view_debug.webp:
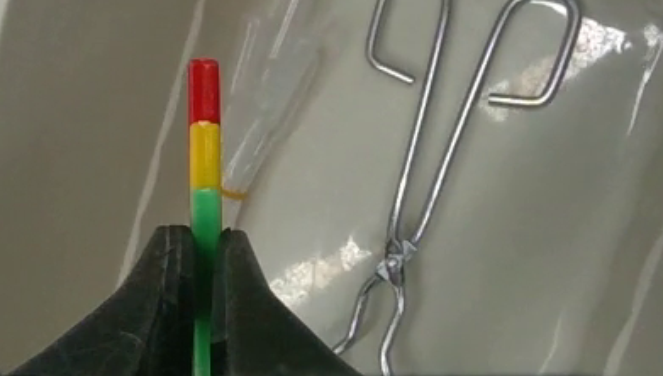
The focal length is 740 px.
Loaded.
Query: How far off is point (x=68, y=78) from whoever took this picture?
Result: 22.3 centimetres or so.
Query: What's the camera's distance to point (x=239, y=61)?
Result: I'd say 31.5 centimetres.
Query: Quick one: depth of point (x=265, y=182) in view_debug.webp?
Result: Estimated at 31.8 centimetres.
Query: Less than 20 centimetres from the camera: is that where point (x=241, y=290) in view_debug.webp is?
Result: Yes.
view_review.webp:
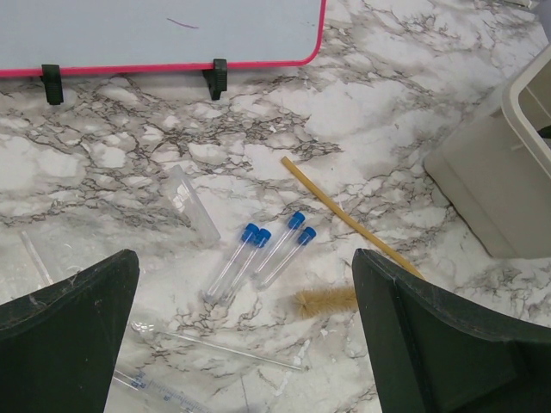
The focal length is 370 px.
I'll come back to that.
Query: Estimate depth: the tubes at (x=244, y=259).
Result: That's 35.7 centimetres.
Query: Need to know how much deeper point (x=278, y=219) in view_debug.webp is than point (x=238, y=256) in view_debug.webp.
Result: Point (x=278, y=219) in view_debug.webp sits 19.4 centimetres further back.
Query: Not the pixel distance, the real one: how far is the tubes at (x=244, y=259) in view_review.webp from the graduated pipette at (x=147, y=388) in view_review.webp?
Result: My estimate is 13.6 centimetres.
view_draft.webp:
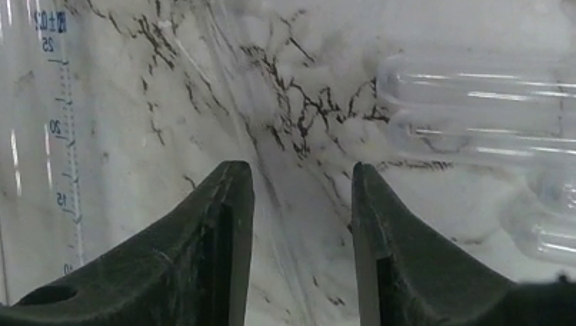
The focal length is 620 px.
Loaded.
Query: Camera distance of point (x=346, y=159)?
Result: About 16.2 centimetres from the camera.
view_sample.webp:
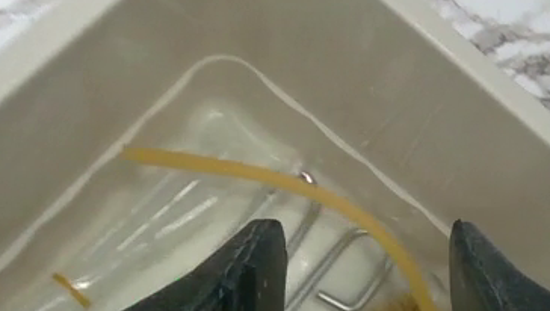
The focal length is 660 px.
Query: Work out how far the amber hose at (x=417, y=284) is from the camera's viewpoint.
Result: It's roughly 32.7 centimetres from the lens.
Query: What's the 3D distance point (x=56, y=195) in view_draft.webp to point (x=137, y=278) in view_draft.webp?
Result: Around 10.8 centimetres, point to point.
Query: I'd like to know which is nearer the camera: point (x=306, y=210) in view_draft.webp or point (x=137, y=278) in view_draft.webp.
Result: Point (x=137, y=278) in view_draft.webp is nearer.
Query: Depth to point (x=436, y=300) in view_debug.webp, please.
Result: I'd say 30.5 centimetres.
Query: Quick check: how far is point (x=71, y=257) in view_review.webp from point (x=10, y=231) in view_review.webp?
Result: approx 4.9 centimetres
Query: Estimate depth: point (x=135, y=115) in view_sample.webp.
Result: Approximately 28.8 centimetres.
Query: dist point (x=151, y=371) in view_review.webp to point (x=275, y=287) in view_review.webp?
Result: It's about 13.2 centimetres.
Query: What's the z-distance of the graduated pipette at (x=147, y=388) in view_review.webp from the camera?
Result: It's 29.2 centimetres away.
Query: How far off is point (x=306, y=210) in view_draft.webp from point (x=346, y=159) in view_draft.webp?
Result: Straight line: 1.8 centimetres.
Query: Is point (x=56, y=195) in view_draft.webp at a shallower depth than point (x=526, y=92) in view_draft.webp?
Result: No.
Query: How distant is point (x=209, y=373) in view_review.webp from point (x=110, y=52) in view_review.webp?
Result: Looks like 29.3 centimetres.
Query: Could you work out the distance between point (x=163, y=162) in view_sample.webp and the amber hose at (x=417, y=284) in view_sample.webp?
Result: It comes to 13.9 centimetres.
